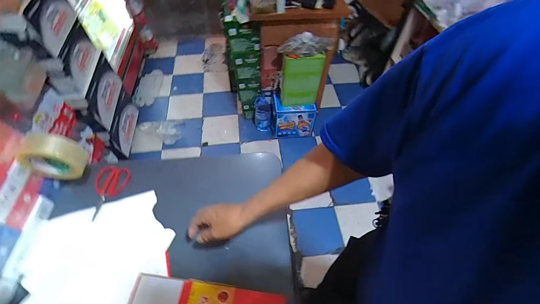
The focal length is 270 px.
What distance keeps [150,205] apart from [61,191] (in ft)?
0.811

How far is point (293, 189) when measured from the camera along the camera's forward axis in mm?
474

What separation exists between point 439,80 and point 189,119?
1.731 meters

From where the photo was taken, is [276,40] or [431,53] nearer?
[431,53]

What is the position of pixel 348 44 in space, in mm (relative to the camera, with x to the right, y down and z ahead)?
(623, -854, 2128)

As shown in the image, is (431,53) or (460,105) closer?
(460,105)

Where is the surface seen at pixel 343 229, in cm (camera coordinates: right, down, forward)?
(37.3, 39.2, 136.2)

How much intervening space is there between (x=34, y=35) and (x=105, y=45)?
0.983 metres

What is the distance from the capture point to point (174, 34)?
2250 mm

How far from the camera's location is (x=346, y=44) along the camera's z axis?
2.123 m

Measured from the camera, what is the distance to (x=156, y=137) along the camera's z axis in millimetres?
1707

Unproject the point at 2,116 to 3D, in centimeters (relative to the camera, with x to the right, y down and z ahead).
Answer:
(-91.9, -12.0, 91.7)

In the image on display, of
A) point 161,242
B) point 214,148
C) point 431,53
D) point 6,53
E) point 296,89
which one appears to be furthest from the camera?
point 214,148

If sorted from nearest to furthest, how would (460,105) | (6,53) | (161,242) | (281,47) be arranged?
(460,105) < (161,242) < (6,53) < (281,47)

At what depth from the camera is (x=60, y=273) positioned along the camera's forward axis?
0.595 m

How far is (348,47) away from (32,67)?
6.456 feet

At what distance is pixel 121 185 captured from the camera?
0.697m

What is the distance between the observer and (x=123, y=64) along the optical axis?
1.908m

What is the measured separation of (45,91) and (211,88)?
1.164m

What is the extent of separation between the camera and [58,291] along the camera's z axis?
0.577 metres

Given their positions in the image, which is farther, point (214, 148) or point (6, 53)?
point (214, 148)

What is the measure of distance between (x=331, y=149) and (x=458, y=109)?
208mm

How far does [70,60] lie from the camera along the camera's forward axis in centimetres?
119.1
